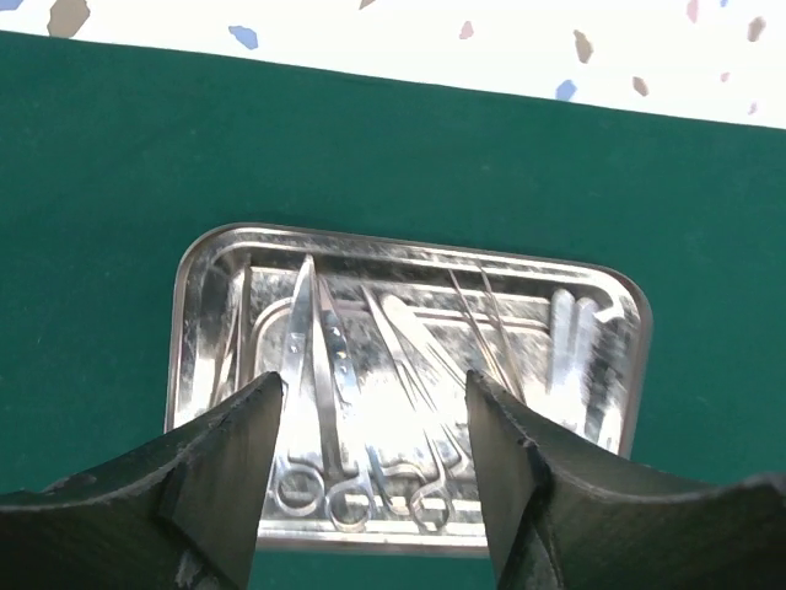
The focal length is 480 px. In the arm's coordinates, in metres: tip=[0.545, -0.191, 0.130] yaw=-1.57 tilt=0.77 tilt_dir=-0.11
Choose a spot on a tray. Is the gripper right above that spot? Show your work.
Tray: pixel (569, 347)
Going straight down, the gripper lands at: (359, 330)
Error right in the image ≈ 0.115 m
Error up in the image ≈ -0.010 m
Image right, in the arm's axes = (cos(yaw), sin(yaw)) = (cos(-1.57), sin(-1.57)) = (0.001, -1.000)
Image up, in the arm's axes = (-sin(yaw), cos(yaw)) = (1.000, 0.001)
Move = error right × image right + error up × image up = 0.115 × (0.001, -1.000) + (-0.010) × (1.000, 0.001) = (-0.010, -0.115) m
Target = tip + move = (0.545, -0.191) + (-0.010, -0.115) = (0.535, -0.306) m
Length of the move = √((-0.010)² + (-0.115)²) = 0.115 m
Lined up (within 0.02 m)? 0.115 ≥ 0.02, so no
